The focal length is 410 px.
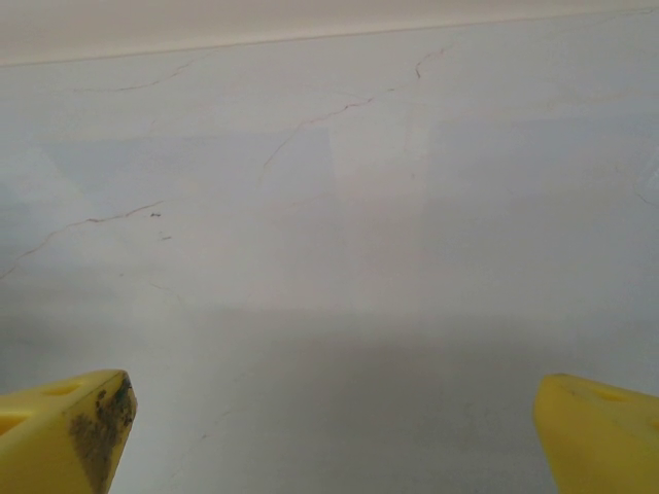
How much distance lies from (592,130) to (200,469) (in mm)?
269

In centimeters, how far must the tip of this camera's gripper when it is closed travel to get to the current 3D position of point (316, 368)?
7.8

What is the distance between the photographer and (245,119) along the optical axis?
298 mm

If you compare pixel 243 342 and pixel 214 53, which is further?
pixel 214 53

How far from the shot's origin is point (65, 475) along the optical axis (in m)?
0.072

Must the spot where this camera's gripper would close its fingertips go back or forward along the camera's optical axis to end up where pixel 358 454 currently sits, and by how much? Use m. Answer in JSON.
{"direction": "forward", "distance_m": 0.053}

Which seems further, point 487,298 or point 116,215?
point 116,215

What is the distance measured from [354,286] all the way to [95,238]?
161 mm

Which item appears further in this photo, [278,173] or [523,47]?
[523,47]

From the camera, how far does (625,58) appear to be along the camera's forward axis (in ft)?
0.916

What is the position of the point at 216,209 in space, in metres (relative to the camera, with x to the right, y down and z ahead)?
(-0.066, -0.022, 0.240)

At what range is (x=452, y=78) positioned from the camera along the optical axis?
29.3cm

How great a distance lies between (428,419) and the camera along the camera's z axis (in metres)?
0.150

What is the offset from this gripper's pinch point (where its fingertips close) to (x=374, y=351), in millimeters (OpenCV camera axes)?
(18, 10, 77)

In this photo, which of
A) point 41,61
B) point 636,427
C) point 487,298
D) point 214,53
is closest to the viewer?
point 636,427

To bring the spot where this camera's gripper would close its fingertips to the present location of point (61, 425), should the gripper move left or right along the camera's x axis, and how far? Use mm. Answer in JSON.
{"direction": "left", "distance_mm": 48}

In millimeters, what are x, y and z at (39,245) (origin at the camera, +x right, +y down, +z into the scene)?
(-175, -1, 244)

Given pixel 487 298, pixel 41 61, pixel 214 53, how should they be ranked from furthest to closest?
pixel 41 61 → pixel 214 53 → pixel 487 298

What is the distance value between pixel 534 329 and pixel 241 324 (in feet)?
0.419

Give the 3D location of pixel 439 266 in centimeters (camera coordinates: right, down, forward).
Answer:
(5.3, 0.9, 19.2)

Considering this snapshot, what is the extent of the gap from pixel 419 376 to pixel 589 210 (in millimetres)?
123

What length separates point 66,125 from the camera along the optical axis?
1.096 feet

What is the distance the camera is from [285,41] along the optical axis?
377 millimetres

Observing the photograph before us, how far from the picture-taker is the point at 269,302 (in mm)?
194

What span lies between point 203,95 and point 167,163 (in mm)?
87

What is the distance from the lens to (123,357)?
0.187 m

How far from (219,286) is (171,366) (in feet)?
0.145
